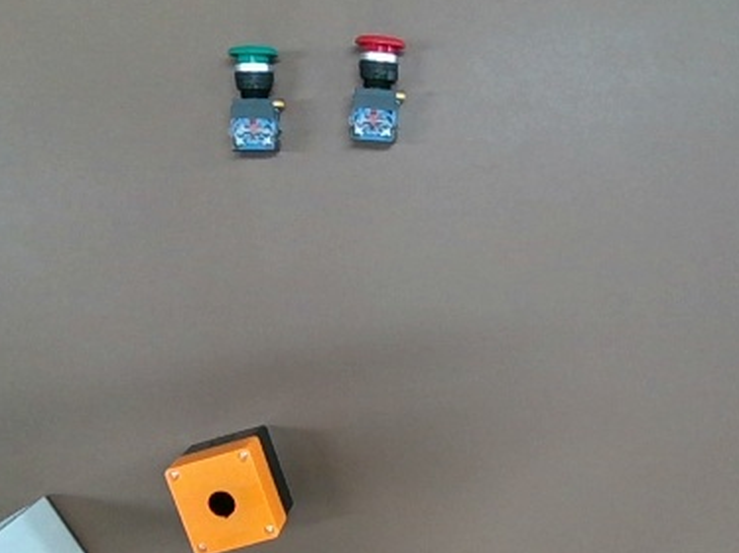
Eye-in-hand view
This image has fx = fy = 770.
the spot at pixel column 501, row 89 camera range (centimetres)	60.5
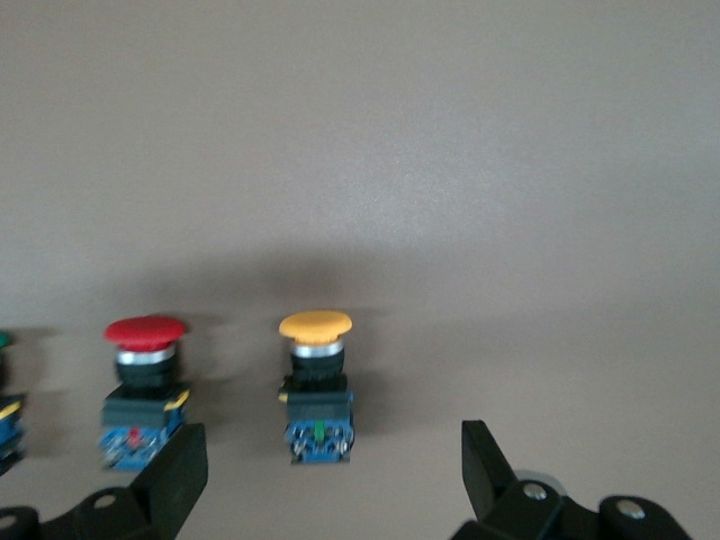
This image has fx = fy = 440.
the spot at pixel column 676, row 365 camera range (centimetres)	26.9
